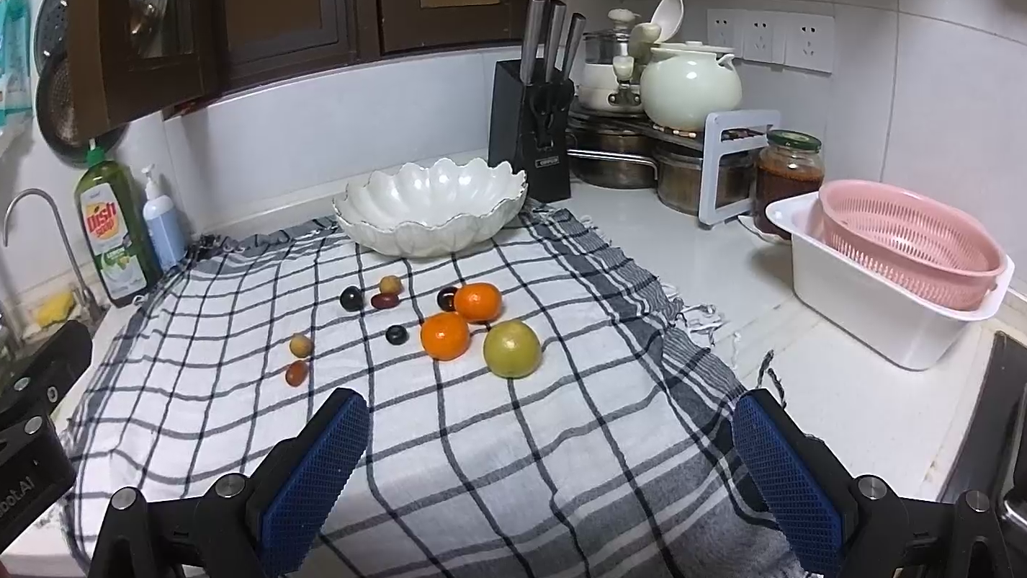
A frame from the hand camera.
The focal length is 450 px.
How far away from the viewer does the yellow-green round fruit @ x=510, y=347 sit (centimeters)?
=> ~35.4 centimeters
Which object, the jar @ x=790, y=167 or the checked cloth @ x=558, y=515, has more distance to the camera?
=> the jar
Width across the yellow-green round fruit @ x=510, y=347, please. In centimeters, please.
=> ~4.8 centimeters
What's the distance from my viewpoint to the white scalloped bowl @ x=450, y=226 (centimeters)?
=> ~50.8 centimeters
